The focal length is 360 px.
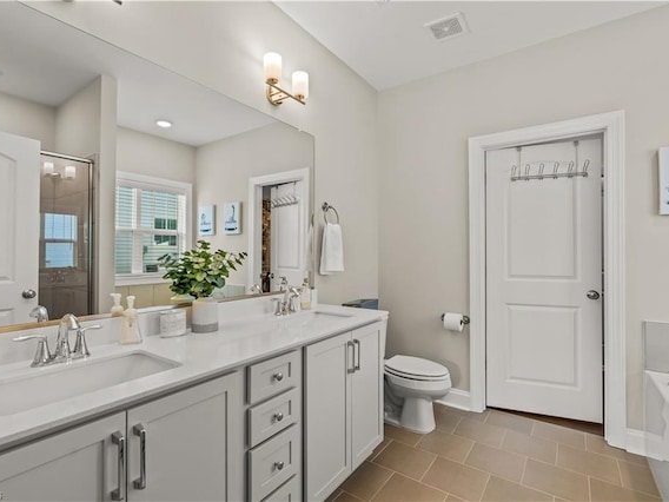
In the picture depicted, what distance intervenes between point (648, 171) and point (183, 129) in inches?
105

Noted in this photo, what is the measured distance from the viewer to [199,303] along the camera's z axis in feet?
5.38

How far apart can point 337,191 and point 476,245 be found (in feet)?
3.71

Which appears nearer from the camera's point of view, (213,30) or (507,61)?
(213,30)

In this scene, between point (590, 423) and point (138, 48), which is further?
point (590, 423)

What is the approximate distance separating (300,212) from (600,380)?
2305 mm

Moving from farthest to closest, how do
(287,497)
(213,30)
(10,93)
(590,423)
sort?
1. (590,423)
2. (213,30)
3. (287,497)
4. (10,93)

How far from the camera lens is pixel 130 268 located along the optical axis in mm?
1505

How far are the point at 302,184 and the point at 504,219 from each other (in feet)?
5.14

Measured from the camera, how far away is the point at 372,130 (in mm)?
3192

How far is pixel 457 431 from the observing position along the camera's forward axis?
8.05 feet

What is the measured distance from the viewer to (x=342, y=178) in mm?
2779

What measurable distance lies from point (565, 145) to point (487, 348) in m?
1.58

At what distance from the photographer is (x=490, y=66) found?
9.05ft

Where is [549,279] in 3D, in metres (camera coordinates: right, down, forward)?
(1.54, 0.21, 2.62)

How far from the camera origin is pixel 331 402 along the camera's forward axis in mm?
1688

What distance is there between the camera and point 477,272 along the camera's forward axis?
2761 millimetres

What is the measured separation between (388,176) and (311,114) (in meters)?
1.00

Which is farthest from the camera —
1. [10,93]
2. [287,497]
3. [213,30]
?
[213,30]

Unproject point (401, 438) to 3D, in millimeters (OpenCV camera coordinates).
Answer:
(430, 1219, 2353)

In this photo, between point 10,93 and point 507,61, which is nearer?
point 10,93

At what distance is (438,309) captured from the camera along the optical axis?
2.93 meters

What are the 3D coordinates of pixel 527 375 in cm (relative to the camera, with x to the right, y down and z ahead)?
(142, 92, 270)
